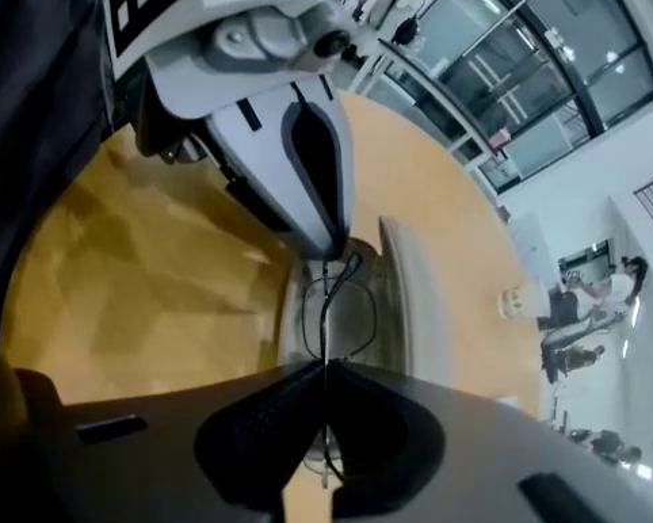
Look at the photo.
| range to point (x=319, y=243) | 11.3 centimetres |
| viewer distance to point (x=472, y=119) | 116.8 centimetres |
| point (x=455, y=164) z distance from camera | 45.1 centimetres |
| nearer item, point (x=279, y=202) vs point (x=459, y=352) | point (x=279, y=202) |
